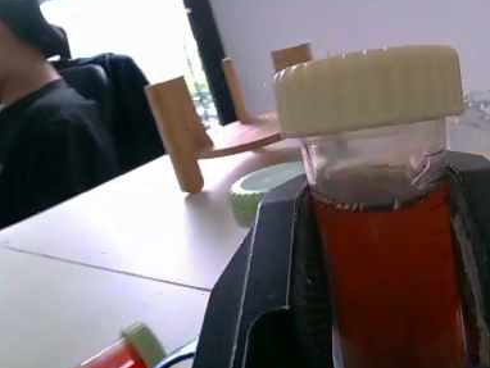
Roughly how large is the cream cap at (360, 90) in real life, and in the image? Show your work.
Actual size ≈ 2.8 cm
Edges: (277, 101), (459, 77)
Size in the image = √((459 - 277)² + (101 - 77)²) = 184 px
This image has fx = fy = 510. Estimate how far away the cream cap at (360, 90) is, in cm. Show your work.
Distance from the camera = focal length × actual size / size in the image = 510 × 2.8 / 184 = 7.8 cm
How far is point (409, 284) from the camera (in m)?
0.08
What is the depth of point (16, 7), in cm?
96.9
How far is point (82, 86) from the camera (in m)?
1.05
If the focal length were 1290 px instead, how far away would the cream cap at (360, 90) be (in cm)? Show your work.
Distance from the camera = focal length × actual size / size in the image = 1290 × 2.8 / 184 = 19.6 cm
